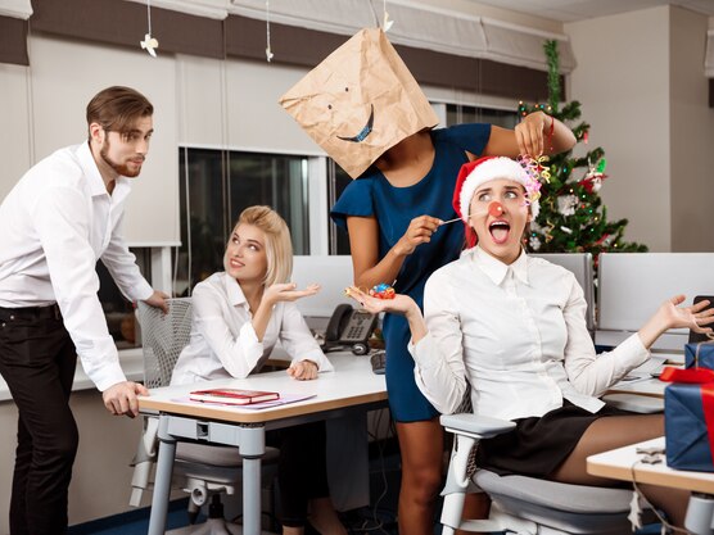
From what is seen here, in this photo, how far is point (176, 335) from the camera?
337cm

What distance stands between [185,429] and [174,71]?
216 centimetres

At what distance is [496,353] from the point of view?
8.21 feet

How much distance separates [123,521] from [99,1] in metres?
2.14

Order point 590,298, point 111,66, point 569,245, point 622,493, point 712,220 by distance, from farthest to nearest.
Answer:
point 712,220
point 569,245
point 111,66
point 590,298
point 622,493

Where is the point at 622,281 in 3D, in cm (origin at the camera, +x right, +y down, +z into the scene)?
(92, 5, 340)

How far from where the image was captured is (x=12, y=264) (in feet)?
9.43

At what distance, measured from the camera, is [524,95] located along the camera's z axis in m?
6.41

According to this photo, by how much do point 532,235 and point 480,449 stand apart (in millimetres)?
3372

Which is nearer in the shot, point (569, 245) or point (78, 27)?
point (78, 27)

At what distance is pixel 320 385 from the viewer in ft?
9.88

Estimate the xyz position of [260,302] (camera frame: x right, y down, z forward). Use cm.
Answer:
(-34, 12, 347)

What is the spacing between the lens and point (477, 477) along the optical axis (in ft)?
7.89

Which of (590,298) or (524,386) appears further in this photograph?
(590,298)

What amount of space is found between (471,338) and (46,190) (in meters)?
1.24

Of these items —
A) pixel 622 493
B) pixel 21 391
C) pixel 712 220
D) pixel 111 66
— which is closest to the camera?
pixel 622 493

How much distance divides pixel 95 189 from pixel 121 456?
5.11ft

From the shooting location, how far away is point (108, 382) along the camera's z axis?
8.74ft

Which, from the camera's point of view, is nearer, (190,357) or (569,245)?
(190,357)

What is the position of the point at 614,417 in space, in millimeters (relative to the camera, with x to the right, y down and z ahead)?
(612, 357, 2334)

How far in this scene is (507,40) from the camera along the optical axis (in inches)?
243

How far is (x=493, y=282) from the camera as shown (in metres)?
2.57

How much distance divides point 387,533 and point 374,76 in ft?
6.60
